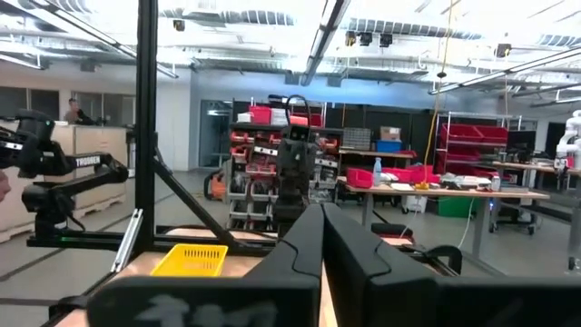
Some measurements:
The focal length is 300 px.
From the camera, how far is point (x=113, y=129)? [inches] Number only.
148.0
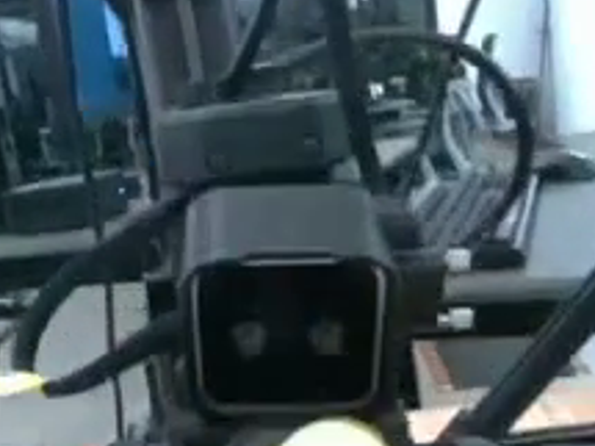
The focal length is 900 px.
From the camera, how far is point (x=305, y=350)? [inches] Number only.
8.6
